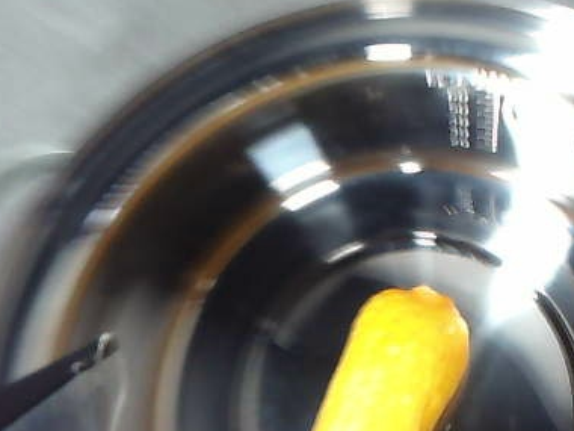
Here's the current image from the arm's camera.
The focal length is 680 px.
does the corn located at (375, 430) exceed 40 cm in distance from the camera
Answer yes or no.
no

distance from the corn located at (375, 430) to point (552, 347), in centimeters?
8

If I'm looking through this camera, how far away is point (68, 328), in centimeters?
20

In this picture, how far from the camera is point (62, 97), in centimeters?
40

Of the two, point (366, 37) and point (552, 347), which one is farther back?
point (552, 347)

